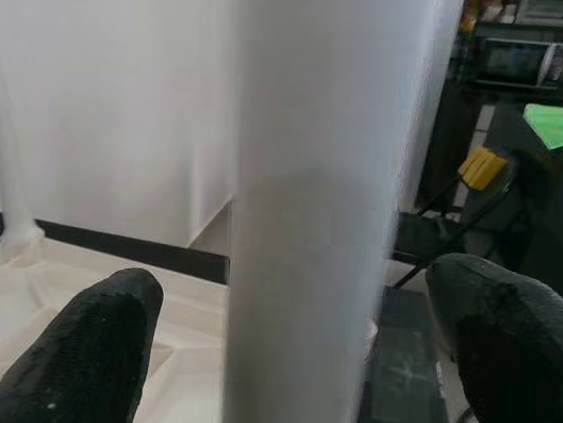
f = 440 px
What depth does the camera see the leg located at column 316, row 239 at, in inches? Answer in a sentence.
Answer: From the viewpoint of this photo, the leg located at column 316, row 239 is 2.7in away.
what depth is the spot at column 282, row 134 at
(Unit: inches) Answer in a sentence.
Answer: Looking through the camera, the spot at column 282, row 134 is about 2.5in away.
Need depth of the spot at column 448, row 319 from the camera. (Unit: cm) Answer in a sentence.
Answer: From the lens, the spot at column 448, row 319 is about 9.0cm away.
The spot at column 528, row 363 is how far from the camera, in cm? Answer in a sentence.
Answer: From where the picture was taken, the spot at column 528, row 363 is about 6.7cm away.
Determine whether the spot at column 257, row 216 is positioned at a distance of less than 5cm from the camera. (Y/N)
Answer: N
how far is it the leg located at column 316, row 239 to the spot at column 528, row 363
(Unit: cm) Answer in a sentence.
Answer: From the leg located at column 316, row 239 to the spot at column 528, row 363 it is 3.8cm.
